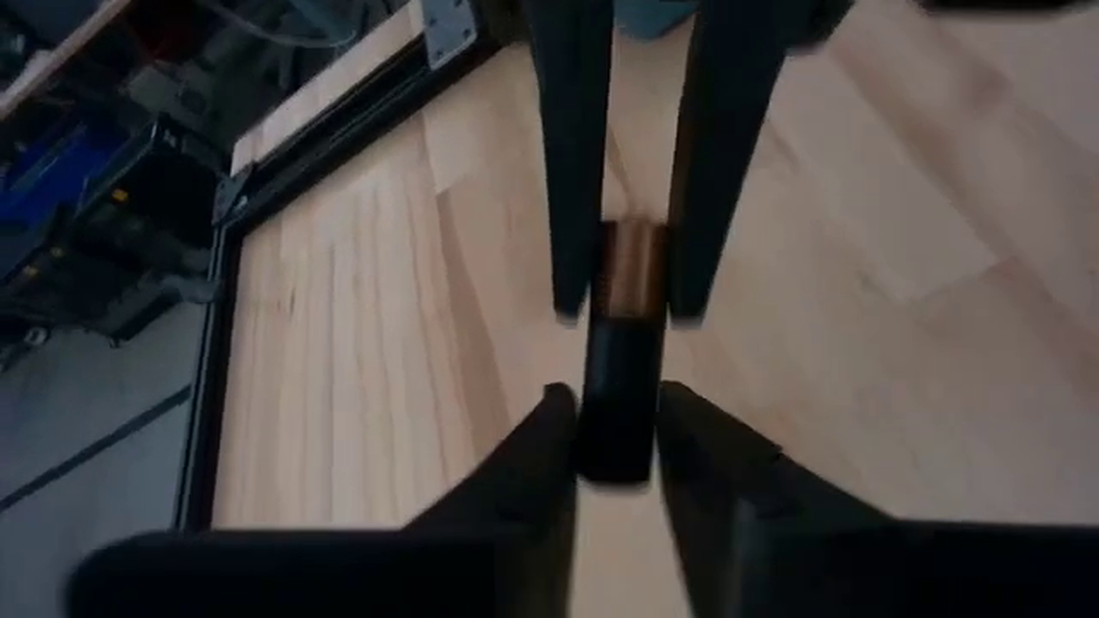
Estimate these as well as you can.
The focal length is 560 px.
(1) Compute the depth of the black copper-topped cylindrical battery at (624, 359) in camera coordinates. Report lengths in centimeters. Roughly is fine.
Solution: 10 cm
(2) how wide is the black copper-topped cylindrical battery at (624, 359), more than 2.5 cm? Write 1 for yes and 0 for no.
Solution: 0
